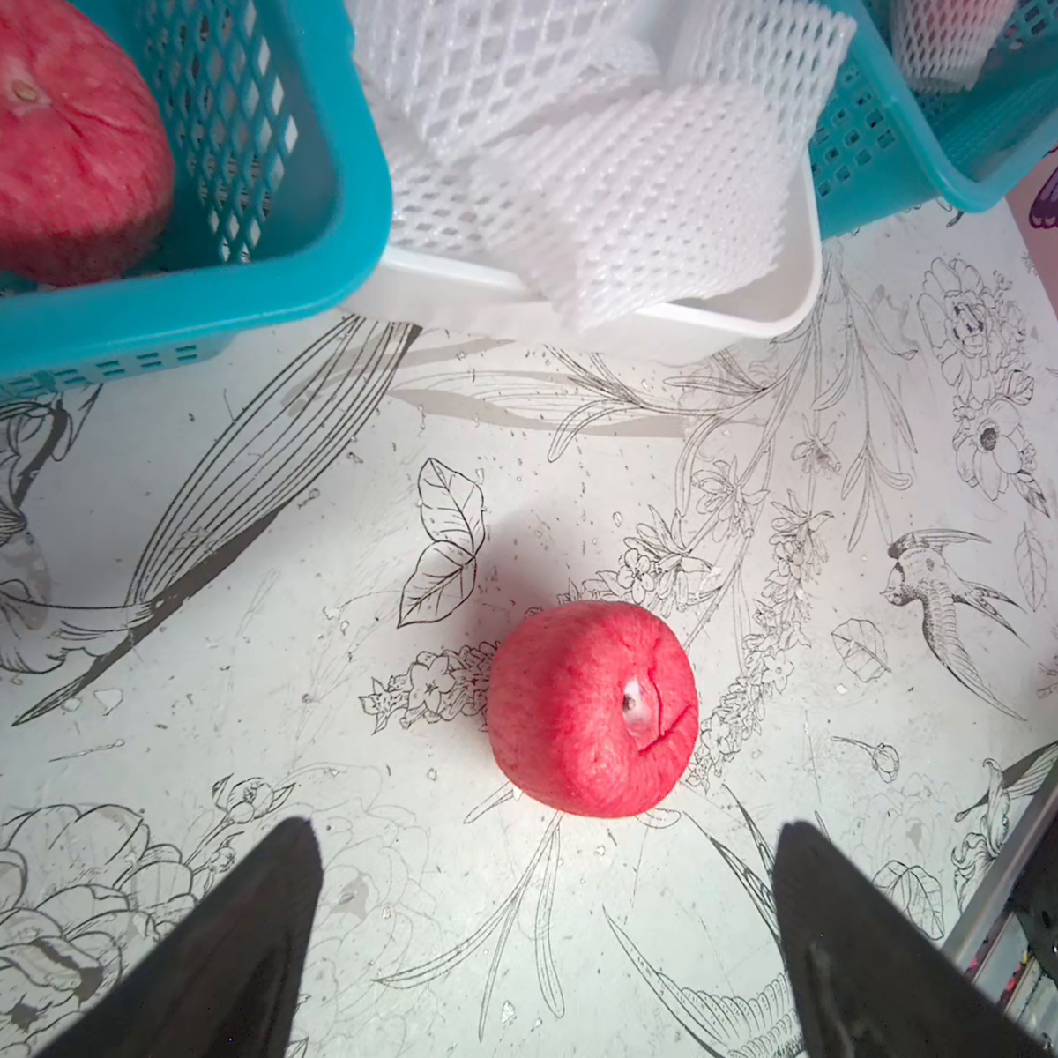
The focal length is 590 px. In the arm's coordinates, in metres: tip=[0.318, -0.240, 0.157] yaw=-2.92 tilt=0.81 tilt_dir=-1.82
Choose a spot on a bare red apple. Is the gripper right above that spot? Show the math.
Bare red apple: pixel (591, 706)
Going straight down, the gripper lands at: (385, 749)
Error right in the image ≈ 0.049 m
Error up in the image ≈ 0.017 m
Image right, in the arm's axes = (cos(yaw), sin(yaw)) = (cos(-2.92), sin(-2.92)) = (-0.976, -0.220)
Image up, in the arm's axes = (-sin(yaw), cos(yaw)) = (0.220, -0.976)
Move = error right · image right + error up · image up = 0.049 · (-0.976, -0.220) + 0.017 · (0.220, -0.976) = (-0.044, -0.027) m
Goal = tip + move = (0.318, -0.240) + (-0.044, -0.027) = (0.274, -0.267) m
Length of the move = √((-0.044)² + (-0.027)²) = 0.052 m
Lined up (within 0.02 m)? 0.052 ≥ 0.02, so no
